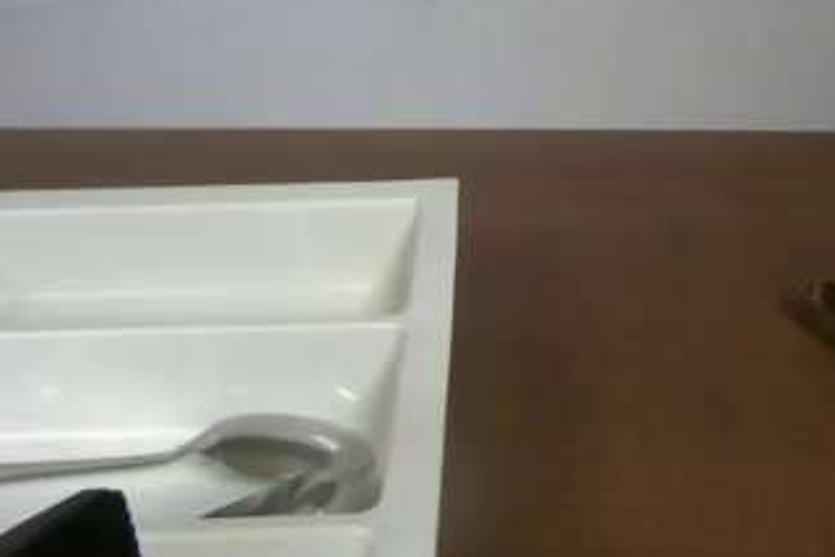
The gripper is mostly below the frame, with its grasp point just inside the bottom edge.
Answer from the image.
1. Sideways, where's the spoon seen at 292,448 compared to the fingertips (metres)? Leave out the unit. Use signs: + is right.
-0.095
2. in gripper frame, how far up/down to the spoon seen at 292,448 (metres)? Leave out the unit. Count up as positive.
-0.147
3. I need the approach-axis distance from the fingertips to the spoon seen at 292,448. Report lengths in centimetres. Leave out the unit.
19.2
